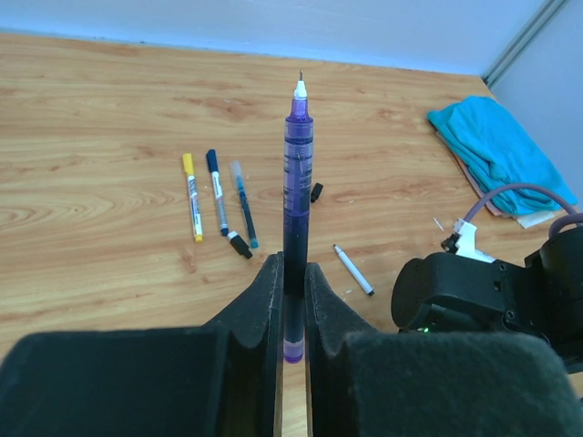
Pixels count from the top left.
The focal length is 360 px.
Pixel (471, 92) farther than pixel (198, 96) by? (in cm) Answer in JSON. Answer: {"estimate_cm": 27.1}
I'm trying to figure out if pixel (317, 100) or pixel (63, 287) is closer to the camera. Which? Answer in JSON. Answer: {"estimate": "pixel (63, 287)"}
Depth ordering question: pixel (227, 166) in front of pixel (539, 15) relative to the camera? Answer in JSON. Answer: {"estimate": true}
How far away from the viewer does pixel (99, 60) sit? (in cm) Answer in JSON. Answer: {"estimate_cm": 56.7}
Let me check the distance from pixel (471, 92) to pixel (227, 166). (in cm) Answer in JSON. Answer: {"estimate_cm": 66.5}
